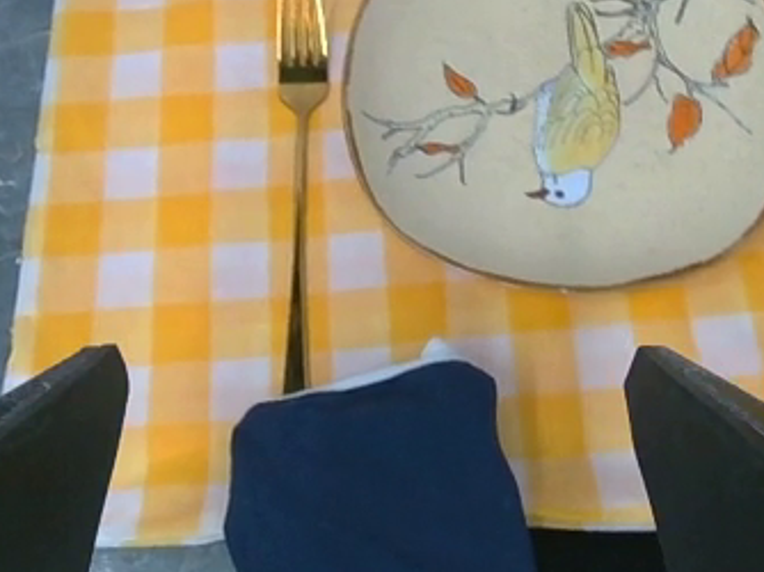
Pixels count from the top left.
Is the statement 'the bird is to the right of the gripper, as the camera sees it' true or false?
true
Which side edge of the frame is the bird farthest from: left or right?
left
